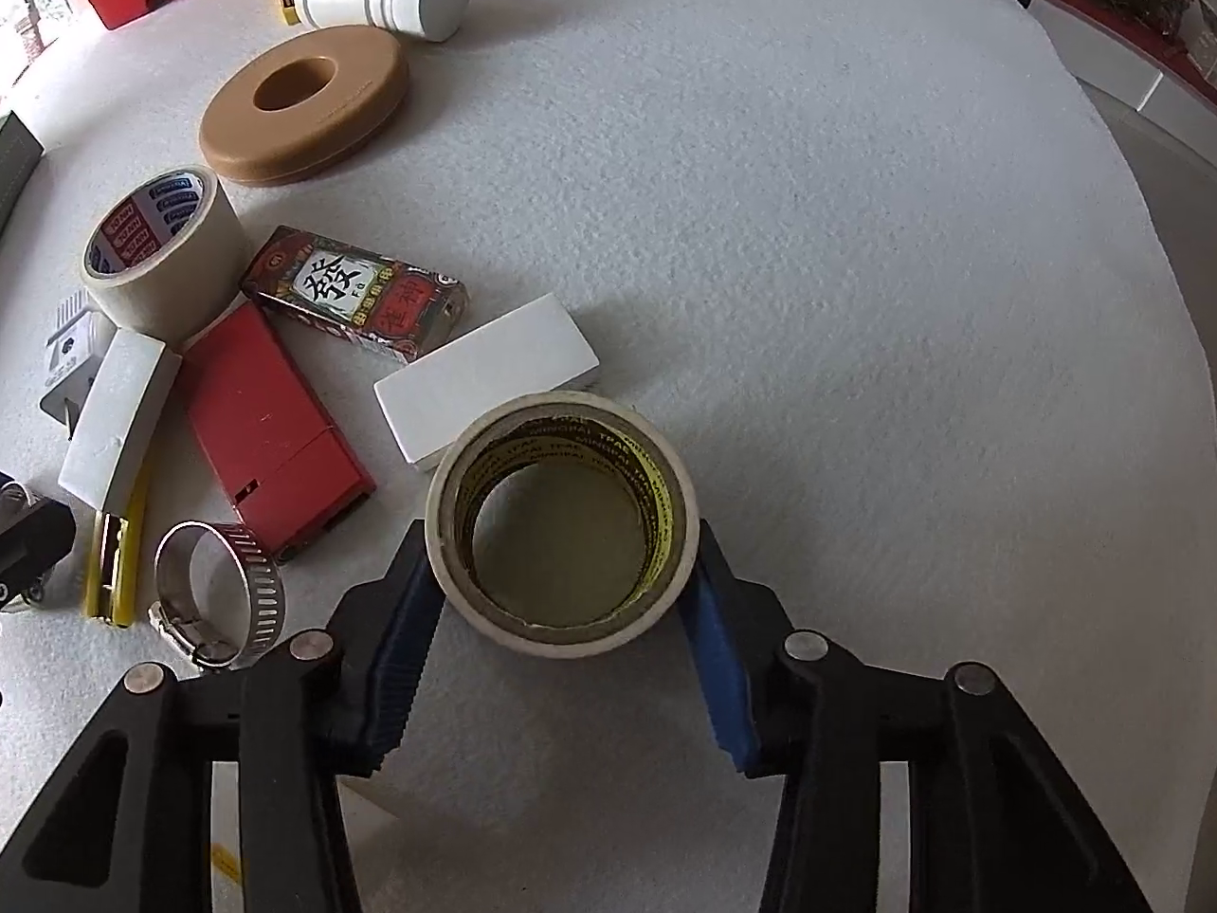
Input: When the red case near (277,452) is moved to the small cream tape roll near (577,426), does it go right or left in the photo?
Output: Right
Input: Is the small cream tape roll slimmer than 0.06 m?
Output: Yes
